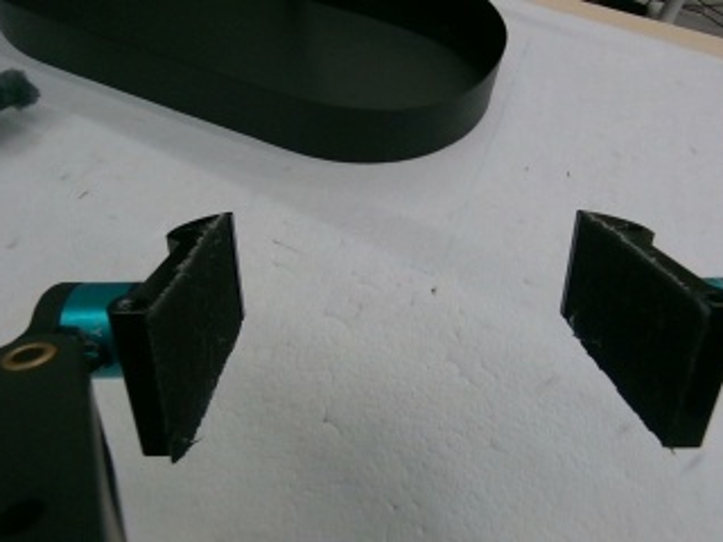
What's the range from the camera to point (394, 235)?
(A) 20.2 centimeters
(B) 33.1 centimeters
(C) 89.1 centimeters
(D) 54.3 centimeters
A
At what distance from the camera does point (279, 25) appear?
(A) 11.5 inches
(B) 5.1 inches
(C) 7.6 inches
A
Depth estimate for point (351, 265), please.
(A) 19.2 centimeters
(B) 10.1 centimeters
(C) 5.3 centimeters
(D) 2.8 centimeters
A
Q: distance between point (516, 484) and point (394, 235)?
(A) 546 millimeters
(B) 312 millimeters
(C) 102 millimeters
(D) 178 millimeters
C
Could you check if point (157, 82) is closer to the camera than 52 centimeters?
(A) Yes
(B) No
A
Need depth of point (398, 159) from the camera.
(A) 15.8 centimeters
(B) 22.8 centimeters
B
